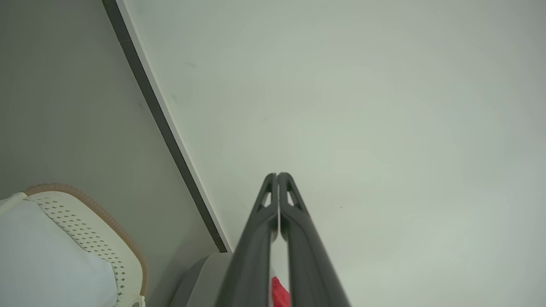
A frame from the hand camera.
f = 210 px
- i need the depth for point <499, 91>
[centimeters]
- ~56.5 cm
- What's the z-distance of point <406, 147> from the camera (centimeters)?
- ~68.2 cm
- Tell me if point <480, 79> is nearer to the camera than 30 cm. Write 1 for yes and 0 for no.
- 0
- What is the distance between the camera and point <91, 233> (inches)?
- ~14.7 in
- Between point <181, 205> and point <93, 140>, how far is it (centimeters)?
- ~38.4 cm
